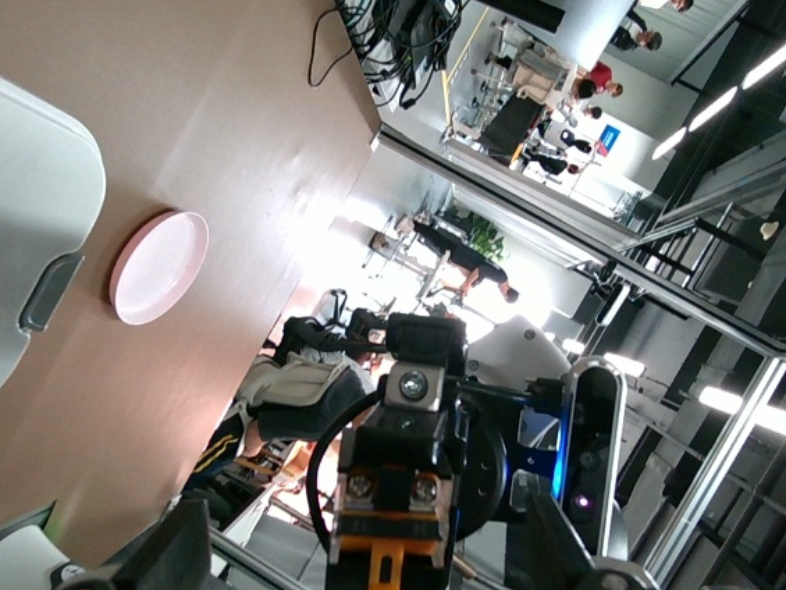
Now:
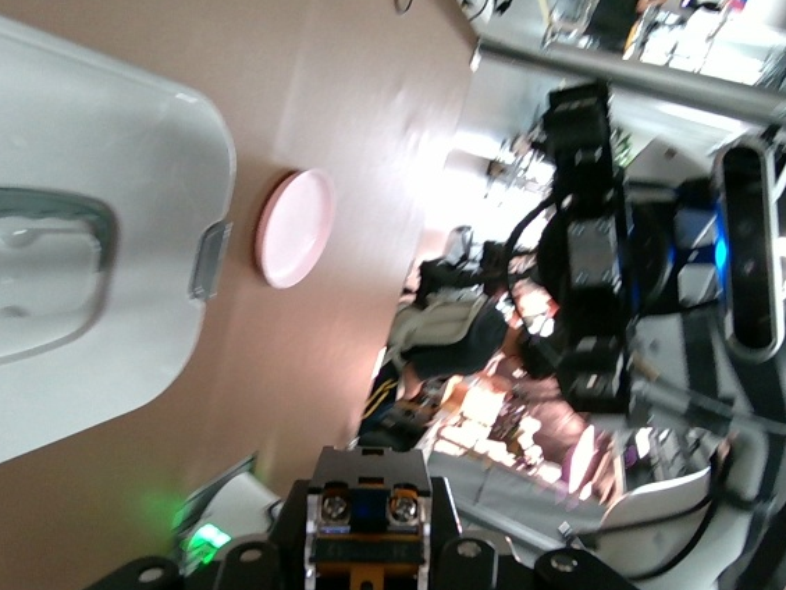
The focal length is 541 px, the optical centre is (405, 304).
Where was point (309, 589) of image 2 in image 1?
moved
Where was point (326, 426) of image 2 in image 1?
[148, 478]
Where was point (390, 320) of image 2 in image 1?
[244, 372]
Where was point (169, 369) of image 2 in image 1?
out of view
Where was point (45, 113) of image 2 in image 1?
out of view
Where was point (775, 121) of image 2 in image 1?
[617, 258]
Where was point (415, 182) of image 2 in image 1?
[295, 243]
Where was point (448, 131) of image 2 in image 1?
[338, 200]
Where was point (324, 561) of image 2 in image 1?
moved
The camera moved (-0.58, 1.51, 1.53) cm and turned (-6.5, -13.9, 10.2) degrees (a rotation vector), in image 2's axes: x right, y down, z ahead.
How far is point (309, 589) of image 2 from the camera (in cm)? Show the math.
Same point in image 1: it moved, so can't triangulate
Depth: about 11.7 cm
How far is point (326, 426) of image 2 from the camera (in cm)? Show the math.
Same point in image 1: (148, 478)
Lens distortion: small
Without the rotation = (148, 478) rotated by (6.5, 13.9, -10.2) degrees = (325, 430)
Shift in y = 430 - 426 = 4 px, too small to triangulate
Depth: about 135.3 cm
